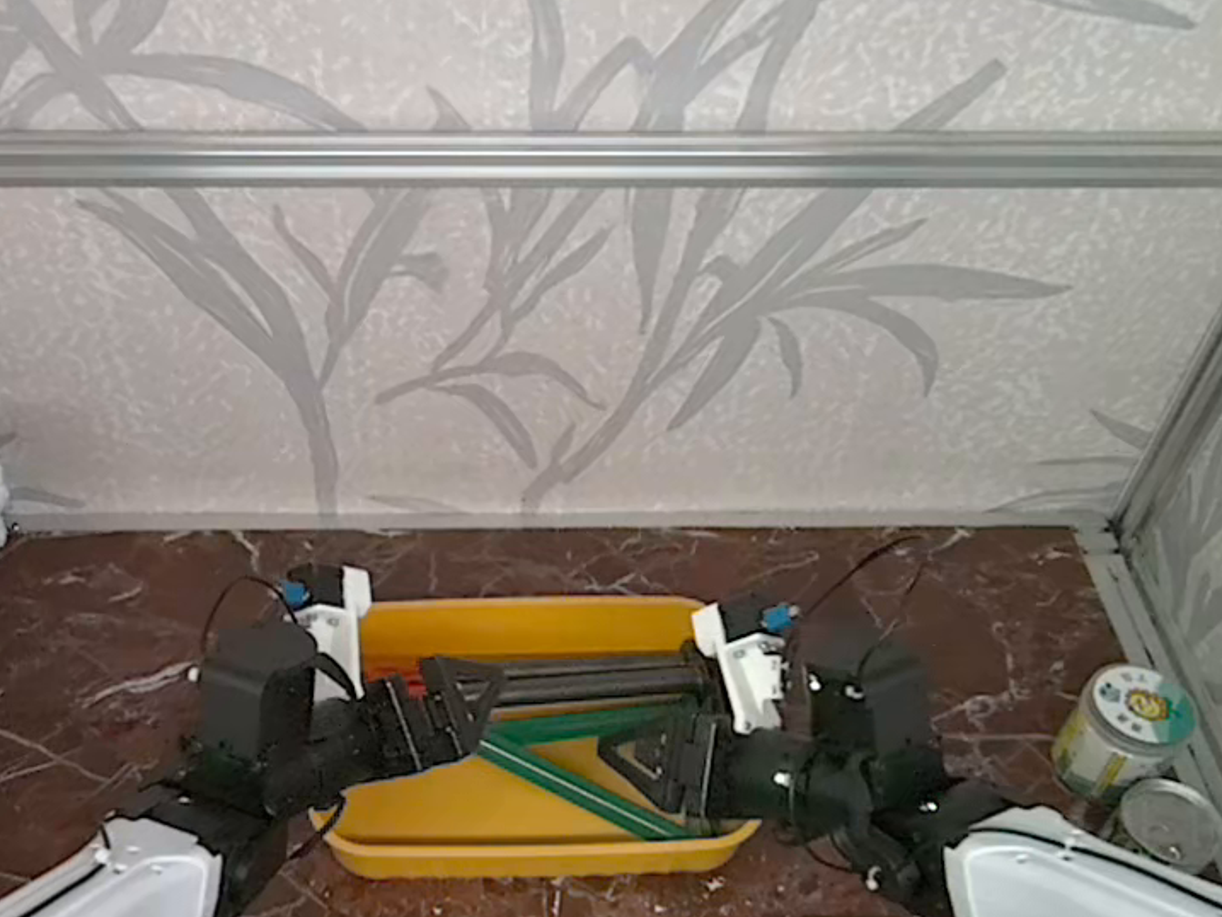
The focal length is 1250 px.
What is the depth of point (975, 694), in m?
1.104
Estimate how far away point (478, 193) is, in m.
1.010
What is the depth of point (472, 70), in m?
0.932
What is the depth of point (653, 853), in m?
0.962
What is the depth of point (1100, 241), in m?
1.046
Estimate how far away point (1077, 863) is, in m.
0.596
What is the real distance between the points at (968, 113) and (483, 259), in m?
0.394
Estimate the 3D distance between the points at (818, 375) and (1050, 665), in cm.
33.4
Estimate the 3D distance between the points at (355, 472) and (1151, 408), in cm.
75.9
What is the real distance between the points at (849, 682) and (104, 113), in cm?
70.0
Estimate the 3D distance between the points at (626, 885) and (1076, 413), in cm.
63.8
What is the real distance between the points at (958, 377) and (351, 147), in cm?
59.0
